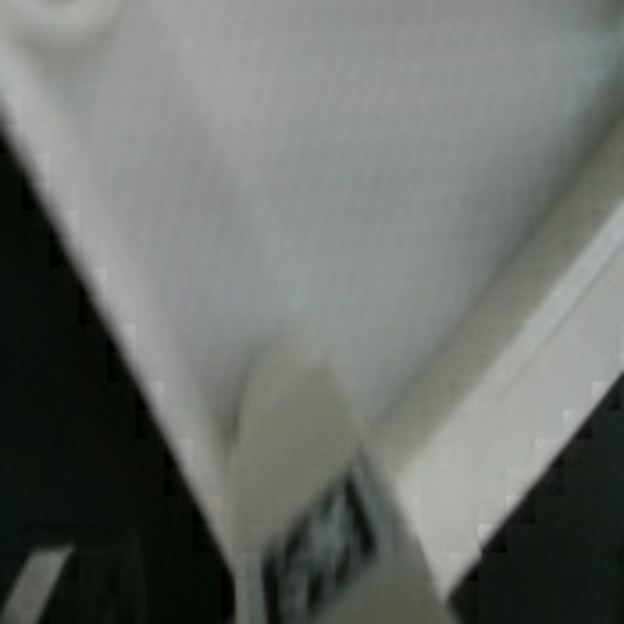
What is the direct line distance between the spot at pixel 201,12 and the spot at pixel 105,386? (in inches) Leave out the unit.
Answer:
2.7
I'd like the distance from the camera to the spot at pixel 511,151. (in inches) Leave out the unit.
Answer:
7.1
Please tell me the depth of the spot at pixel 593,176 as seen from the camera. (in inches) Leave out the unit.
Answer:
6.8
